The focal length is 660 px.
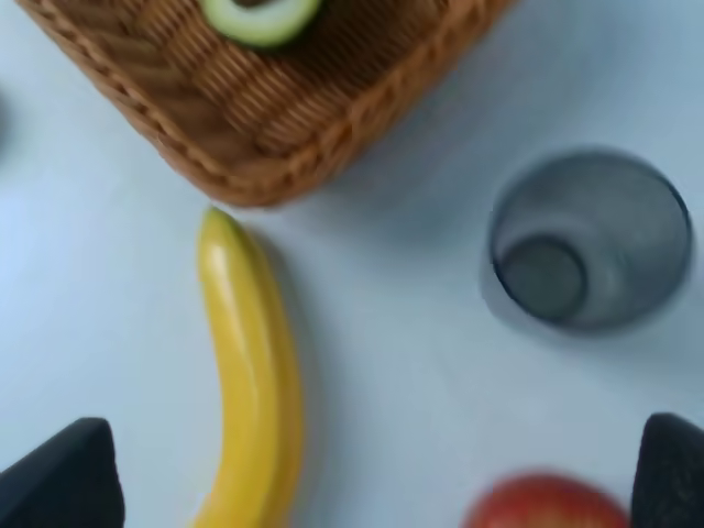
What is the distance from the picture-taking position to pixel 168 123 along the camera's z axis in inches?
11.21

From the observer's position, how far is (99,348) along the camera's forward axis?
34.5cm

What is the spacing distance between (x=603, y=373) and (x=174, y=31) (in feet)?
0.918

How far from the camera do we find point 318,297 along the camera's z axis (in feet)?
1.114

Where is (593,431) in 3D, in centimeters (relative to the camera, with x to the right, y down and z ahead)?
(11.5, 7.7, 31.7)

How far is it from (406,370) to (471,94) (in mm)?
148

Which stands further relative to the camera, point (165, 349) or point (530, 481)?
point (165, 349)

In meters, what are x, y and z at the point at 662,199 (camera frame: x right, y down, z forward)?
(0.113, -0.025, 0.242)

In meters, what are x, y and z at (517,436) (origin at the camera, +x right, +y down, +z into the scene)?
(0.080, 0.080, 0.320)

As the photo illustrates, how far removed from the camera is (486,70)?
350 mm

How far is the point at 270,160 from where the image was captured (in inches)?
12.16

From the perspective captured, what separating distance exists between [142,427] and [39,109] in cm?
18.4

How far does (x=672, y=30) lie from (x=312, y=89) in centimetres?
18.8

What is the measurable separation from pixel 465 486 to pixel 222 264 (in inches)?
6.17

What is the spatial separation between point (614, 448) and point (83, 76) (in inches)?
13.25

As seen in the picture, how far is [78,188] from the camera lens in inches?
14.18

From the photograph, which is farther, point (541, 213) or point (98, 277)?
point (98, 277)

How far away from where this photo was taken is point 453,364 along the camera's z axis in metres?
0.328

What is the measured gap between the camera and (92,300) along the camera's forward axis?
35.0 centimetres

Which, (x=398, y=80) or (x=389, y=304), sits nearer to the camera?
(x=398, y=80)

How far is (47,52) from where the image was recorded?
1.229ft
